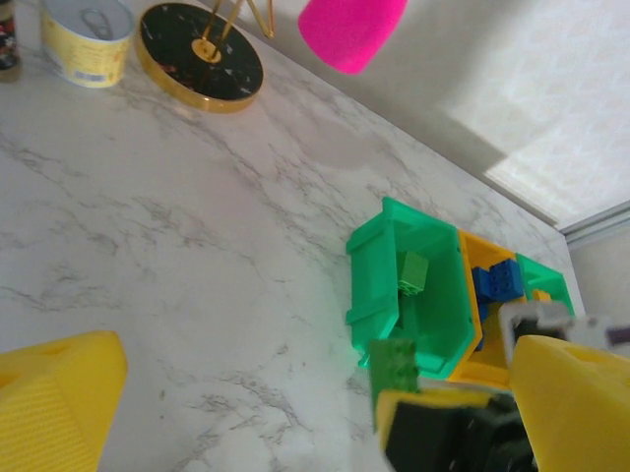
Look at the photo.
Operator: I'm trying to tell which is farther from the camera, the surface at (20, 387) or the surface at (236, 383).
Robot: surface at (236, 383)
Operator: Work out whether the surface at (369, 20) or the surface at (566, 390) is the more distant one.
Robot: surface at (369, 20)
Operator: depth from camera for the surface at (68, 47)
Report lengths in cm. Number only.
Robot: 34.2
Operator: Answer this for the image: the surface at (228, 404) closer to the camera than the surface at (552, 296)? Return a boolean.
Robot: True
